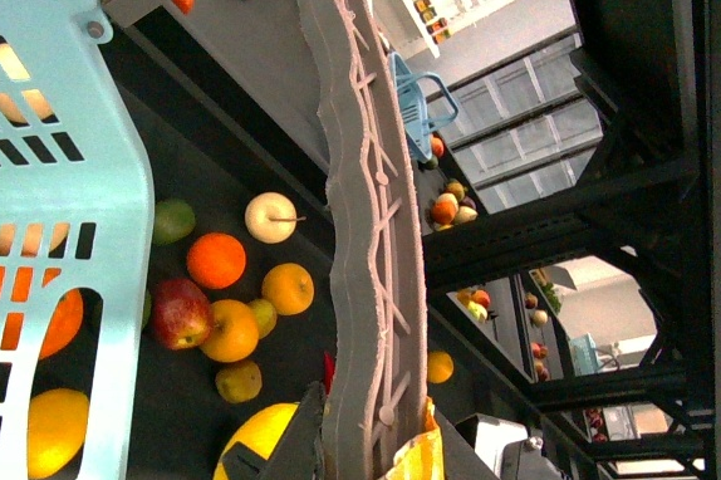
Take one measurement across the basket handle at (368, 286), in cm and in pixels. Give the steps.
Physical span ≈ 1.6 cm
Endpoints: (331, 289), (423, 284)
Apparent span = √((423 − 331)² + (289 − 284)²) = 92 px
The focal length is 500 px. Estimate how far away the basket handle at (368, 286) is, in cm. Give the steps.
Depth = focal length × physical span ÷ apparent span = 500 × 1.6 ÷ 92 = 8.7 cm
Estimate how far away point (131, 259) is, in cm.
27.4
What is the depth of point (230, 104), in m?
0.827
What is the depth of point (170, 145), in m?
0.728
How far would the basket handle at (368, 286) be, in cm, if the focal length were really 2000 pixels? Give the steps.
Depth = focal length × physical span ÷ apparent span = 2000 × 1.6 ÷ 92 = 34.8 cm
